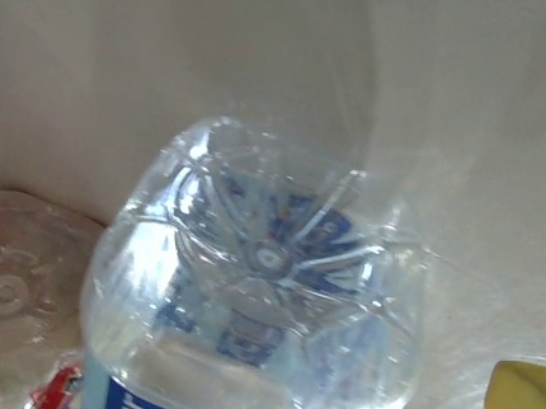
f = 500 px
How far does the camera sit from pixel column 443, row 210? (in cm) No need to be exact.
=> 11 cm.
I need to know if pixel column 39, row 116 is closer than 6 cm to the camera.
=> No.
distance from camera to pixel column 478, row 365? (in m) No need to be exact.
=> 0.14 m.
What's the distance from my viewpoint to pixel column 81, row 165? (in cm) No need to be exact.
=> 13 cm.
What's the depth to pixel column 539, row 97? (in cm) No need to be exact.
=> 9 cm.
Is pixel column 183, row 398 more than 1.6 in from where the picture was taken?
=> Yes.
